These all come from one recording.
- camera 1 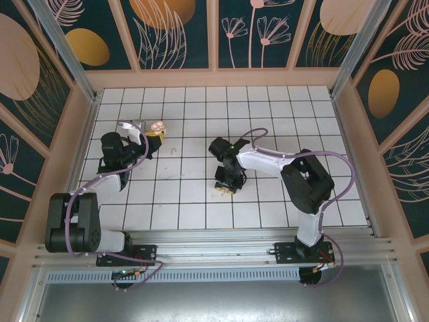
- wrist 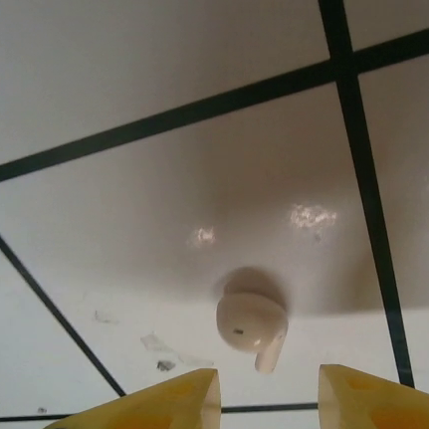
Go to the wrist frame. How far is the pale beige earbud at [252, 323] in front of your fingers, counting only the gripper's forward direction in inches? About 0.5 in, forward only.
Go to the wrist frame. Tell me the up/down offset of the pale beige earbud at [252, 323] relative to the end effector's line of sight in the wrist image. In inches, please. You need 0.4 in up.
